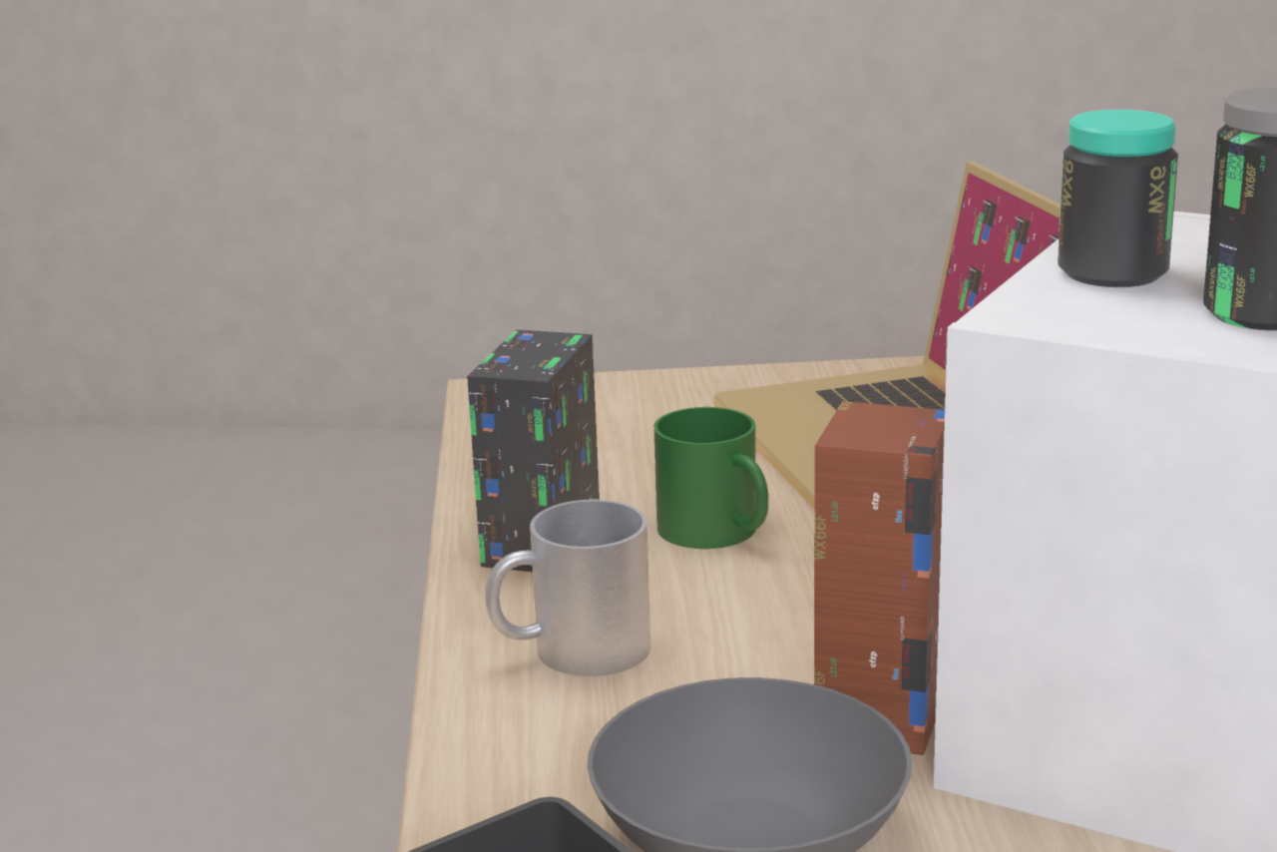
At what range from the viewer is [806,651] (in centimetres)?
132.9

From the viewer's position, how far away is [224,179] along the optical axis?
380.7 cm

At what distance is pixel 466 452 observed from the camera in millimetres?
1696

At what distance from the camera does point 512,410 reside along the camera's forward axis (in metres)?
1.414

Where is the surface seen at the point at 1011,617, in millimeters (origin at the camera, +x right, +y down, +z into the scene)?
(218, 112, 1093)

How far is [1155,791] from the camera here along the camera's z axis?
42.67 inches

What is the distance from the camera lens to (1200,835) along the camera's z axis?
3.540 ft

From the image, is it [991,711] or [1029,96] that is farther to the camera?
[1029,96]

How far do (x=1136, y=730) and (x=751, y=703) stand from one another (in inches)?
9.40

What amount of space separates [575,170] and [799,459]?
7.123 feet

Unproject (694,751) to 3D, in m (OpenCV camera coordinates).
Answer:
(0.035, 0.203, 1.167)

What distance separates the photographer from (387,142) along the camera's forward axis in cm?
373.7

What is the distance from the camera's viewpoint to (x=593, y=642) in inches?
51.02

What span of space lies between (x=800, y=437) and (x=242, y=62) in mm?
2358

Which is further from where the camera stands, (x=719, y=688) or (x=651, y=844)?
(x=719, y=688)

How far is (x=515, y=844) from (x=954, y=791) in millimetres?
287

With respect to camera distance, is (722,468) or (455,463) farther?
(455,463)

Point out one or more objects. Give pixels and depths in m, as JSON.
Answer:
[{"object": "box", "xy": [531, 435], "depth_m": 1.417}, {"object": "bowl", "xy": [749, 768], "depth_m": 1.166}]
